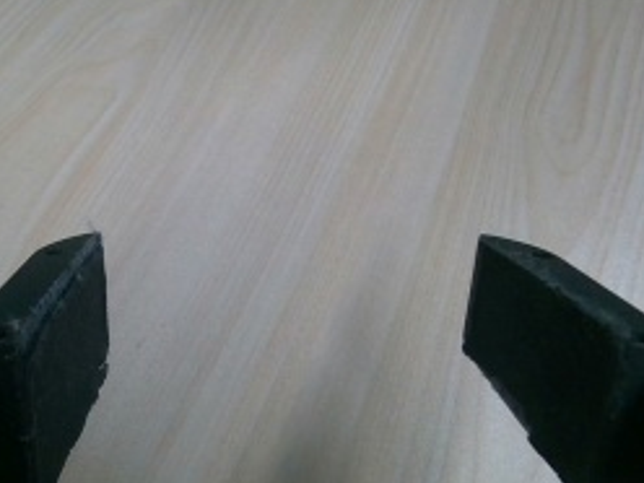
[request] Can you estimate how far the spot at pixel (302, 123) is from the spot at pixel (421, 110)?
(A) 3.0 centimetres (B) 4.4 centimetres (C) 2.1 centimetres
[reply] B
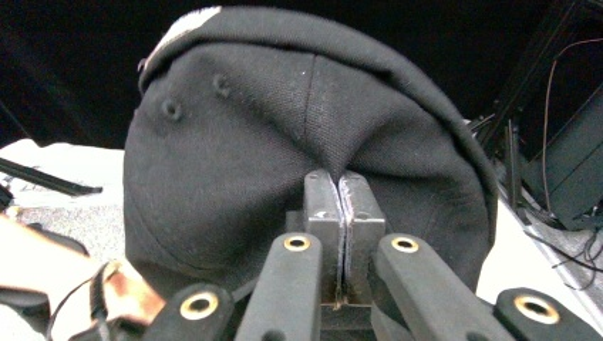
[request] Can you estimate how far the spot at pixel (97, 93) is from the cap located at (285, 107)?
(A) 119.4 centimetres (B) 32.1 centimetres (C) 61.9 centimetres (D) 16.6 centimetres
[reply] A
